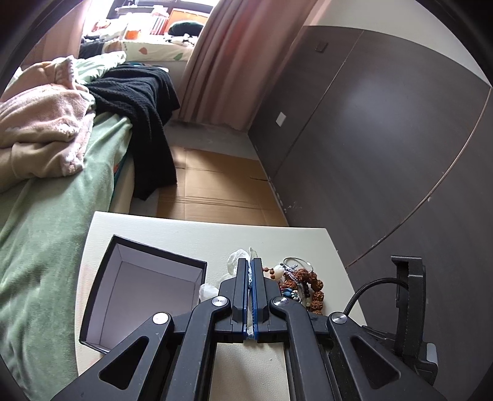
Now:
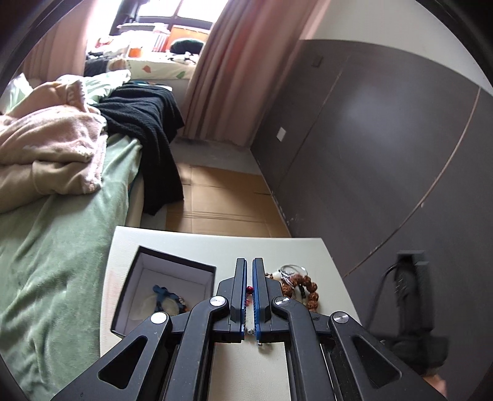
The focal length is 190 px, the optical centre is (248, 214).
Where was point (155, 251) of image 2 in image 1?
[133, 242]
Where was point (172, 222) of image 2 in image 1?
[163, 207]
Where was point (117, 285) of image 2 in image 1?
[91, 281]
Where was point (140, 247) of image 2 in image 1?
[115, 237]
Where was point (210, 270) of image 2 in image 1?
[199, 265]
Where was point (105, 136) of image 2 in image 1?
[92, 114]
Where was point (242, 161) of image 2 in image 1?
[239, 145]
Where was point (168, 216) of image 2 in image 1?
[160, 201]
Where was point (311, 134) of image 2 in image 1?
[312, 120]
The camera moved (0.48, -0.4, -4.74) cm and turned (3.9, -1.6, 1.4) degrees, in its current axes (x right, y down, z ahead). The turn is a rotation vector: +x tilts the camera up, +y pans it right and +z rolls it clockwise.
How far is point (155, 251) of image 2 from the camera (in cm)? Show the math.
Match in image 1: (133, 242)
Lens distortion: too large to triangulate
Estimated depth ≈ 21.3 cm
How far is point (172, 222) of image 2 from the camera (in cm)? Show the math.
Match in image 1: (163, 207)
Lens distortion: too large to triangulate
Estimated depth ≈ 85.7 cm
